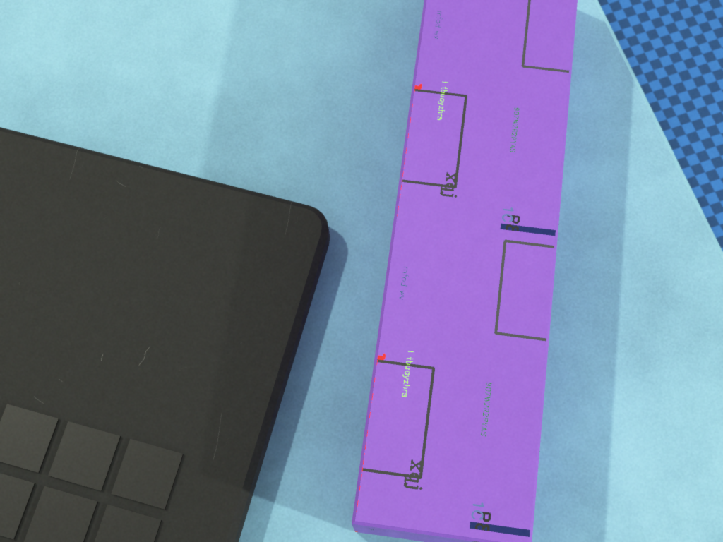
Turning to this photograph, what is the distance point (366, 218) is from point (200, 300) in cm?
6.0

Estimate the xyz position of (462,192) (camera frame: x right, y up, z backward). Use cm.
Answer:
(2.8, 2.2, -27.3)

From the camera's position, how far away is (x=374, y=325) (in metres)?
0.304

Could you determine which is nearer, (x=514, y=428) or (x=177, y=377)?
(x=514, y=428)

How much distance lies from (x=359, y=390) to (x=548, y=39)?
118 millimetres

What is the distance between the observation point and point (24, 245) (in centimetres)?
30.1

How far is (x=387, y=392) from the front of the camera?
0.842ft

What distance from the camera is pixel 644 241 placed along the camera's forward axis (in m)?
0.310

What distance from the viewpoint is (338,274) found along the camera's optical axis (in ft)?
1.014

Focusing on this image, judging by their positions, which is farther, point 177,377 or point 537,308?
point 177,377

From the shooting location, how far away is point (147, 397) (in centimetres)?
28.6

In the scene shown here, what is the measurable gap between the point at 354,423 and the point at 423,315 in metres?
0.050

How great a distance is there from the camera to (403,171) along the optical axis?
275 mm

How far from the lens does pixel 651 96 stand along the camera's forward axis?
1322 mm

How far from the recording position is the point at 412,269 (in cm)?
26.7

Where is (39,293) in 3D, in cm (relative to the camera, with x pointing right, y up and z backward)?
(-9.7, -0.7, -29.6)

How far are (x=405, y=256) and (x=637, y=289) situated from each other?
0.083 metres

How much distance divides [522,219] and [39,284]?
0.476ft

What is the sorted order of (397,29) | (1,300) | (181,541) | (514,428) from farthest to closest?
(397,29), (1,300), (181,541), (514,428)

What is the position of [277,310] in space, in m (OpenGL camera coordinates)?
(-0.025, -0.012, -0.293)

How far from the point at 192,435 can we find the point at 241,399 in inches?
0.67

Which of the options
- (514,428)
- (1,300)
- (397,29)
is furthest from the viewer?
(397,29)

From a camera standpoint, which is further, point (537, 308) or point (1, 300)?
point (1, 300)
